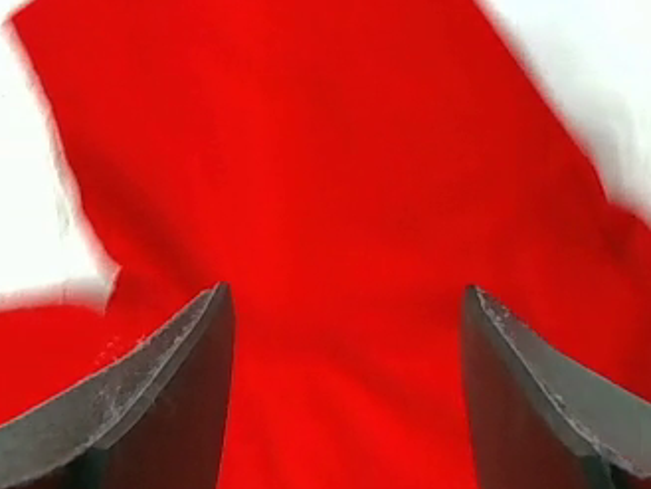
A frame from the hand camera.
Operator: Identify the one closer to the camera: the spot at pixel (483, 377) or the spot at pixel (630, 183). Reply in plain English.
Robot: It looks like the spot at pixel (483, 377) is nearer.
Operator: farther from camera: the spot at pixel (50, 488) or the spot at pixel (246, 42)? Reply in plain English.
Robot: The spot at pixel (246, 42) is farther.
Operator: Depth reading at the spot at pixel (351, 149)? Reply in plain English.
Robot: It's about 27.5 centimetres away.
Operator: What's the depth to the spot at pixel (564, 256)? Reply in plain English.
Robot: Looks like 24.8 centimetres.
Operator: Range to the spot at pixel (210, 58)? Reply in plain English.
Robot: 29.4 centimetres.
